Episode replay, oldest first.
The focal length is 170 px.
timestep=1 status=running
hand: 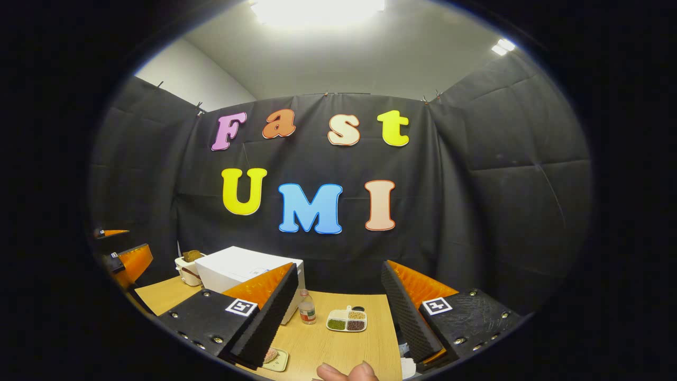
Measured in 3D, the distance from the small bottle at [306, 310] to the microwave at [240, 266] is 11.6 inches.
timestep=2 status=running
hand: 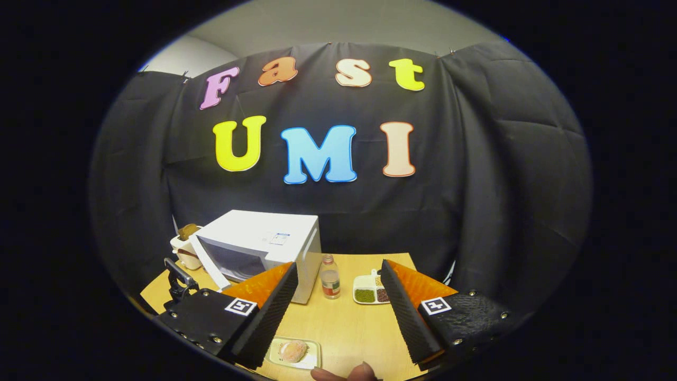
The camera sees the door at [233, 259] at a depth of 21.4 inches.
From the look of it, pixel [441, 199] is 27.9 inches from the camera.
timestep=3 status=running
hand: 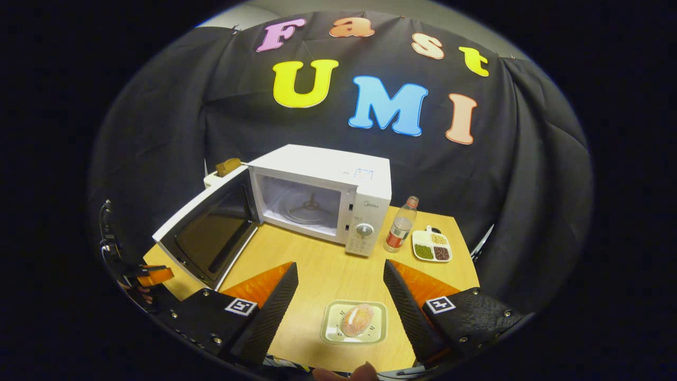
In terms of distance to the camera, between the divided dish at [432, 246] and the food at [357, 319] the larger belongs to the divided dish.
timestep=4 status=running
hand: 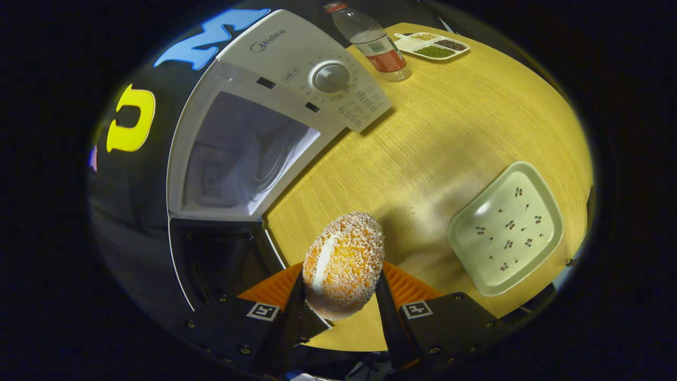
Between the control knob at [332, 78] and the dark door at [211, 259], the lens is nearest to the control knob.
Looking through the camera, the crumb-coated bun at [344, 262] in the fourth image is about 4.1 inches away.
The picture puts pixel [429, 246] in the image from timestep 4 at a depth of 7.5 inches.
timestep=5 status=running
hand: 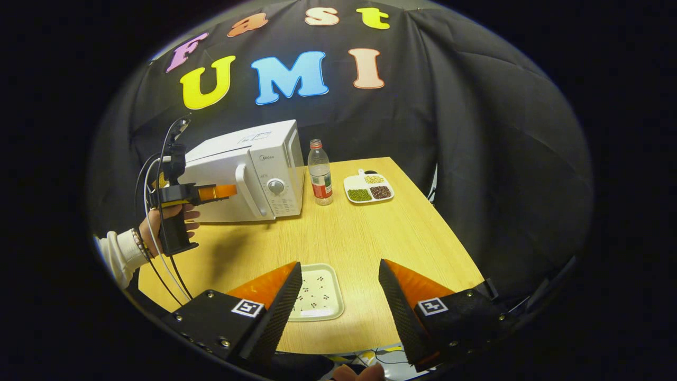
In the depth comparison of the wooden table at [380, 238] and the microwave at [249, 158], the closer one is the microwave.
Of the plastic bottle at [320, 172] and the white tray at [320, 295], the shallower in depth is the white tray.
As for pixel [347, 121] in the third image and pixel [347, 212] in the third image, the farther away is pixel [347, 121] in the third image.
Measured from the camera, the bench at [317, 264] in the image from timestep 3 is 17.5 inches away.
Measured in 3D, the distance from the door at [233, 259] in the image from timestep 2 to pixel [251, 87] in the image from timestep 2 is 36.9 inches.
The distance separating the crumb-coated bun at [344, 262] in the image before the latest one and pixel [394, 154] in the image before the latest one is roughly 7.6 inches.
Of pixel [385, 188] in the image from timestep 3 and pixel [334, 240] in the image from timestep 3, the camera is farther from pixel [334, 240] in the image from timestep 3.
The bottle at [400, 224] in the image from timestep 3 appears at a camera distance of 17.7 inches.
